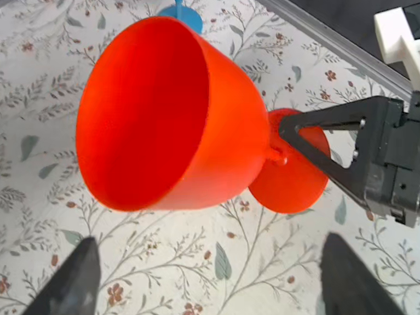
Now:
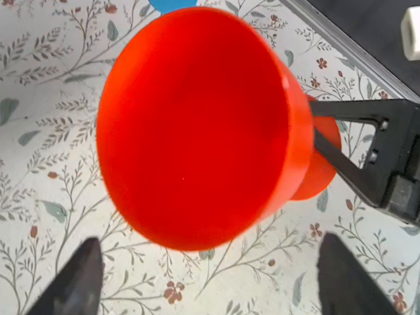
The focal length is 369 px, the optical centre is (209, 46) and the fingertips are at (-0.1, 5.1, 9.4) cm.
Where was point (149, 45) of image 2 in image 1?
[113, 61]
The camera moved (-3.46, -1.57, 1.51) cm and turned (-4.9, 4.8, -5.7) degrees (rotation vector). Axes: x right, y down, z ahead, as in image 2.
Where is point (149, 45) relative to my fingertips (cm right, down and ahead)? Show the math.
In image 1: (113, 61)
Lens distortion: small
Without the rotation = (113, 61) rotated by (4.9, -4.8, 5.7) degrees = (80, 18)
Parallax in x = 80 - 149 = -69 px
Pixels from centre = 80 - 209 = -129 px
Depth = (focal length · move right - pixels from centre · move ahead) / parallax = (369 · (-3.46) - (-129) · 1.51) / (-69) = (-1276.74 - (-194.79)) / (-69) = -1081.95 / (-69) = 15.7 cm
Right of the camera = (x - centre x) · depth / focal length = (149 - 209) · 15.7 / 369 = -2.6 cm
Down from the camera = (y - centre y) · depth / focal length = (45 - 46) · 15.7 / 369 = 0.0 cm
From the fingertips = (right, down, depth) - fingertips = (-2.6, 0.0, 15.7) - (-0.1, 5.1, 9.4) = (-2.5, -5.1, 6.3) cm
Between the fingers? no
